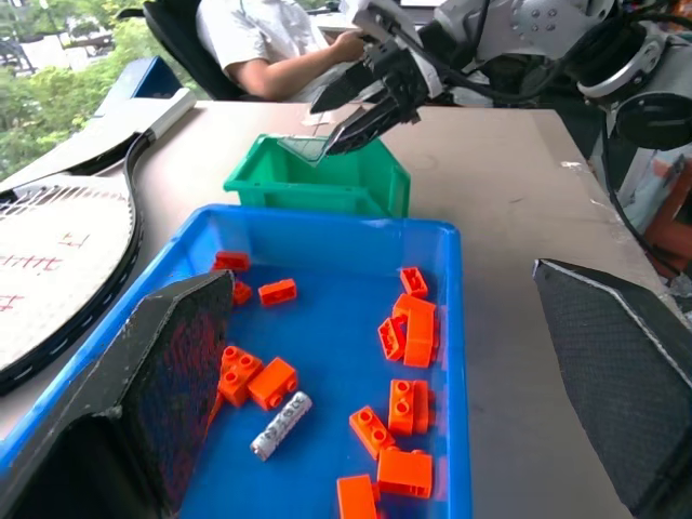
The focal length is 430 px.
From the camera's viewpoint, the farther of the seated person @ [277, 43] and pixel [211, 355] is the seated person @ [277, 43].
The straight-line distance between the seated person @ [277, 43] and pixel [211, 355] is 106 centimeters.
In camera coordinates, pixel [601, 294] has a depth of 7 centimeters.
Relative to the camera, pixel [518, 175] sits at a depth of 52 centimeters.
